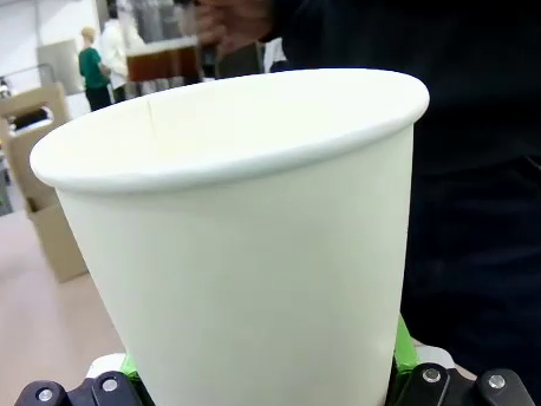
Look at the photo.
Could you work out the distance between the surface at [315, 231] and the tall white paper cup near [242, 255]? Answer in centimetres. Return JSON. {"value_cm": 1.2}
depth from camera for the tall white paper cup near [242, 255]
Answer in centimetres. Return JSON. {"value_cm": 6.4}
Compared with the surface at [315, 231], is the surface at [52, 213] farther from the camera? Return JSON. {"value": true}
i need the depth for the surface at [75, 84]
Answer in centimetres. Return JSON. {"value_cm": 542.1}
